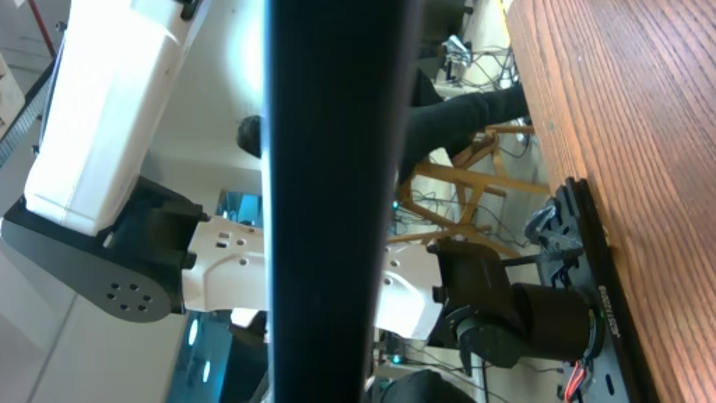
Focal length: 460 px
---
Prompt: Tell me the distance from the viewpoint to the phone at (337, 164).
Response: about 1.7 inches

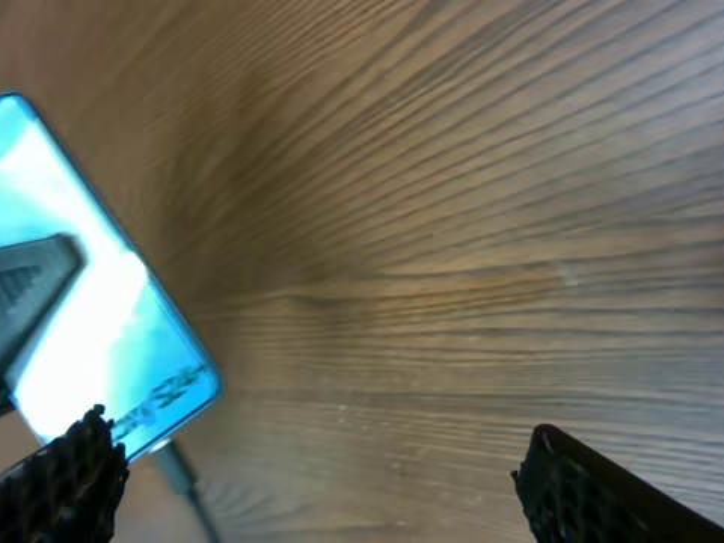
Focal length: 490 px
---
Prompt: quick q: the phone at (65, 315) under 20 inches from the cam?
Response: yes

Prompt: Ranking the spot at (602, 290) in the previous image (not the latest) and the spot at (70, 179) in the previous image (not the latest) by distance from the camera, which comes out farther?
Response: the spot at (602, 290) in the previous image (not the latest)

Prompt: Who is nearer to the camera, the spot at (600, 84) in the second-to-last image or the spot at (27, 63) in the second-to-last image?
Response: the spot at (600, 84) in the second-to-last image

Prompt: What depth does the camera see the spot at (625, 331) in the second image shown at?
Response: about 8.2 inches

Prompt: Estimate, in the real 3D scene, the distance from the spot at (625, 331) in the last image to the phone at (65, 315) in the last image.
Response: about 9.1 inches

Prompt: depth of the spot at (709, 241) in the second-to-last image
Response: about 12.7 inches

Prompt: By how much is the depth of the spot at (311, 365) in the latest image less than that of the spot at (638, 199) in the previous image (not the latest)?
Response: 2.4 inches

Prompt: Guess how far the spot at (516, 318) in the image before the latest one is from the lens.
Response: about 13.5 inches

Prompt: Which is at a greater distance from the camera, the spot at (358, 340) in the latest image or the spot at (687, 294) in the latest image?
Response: the spot at (358, 340) in the latest image

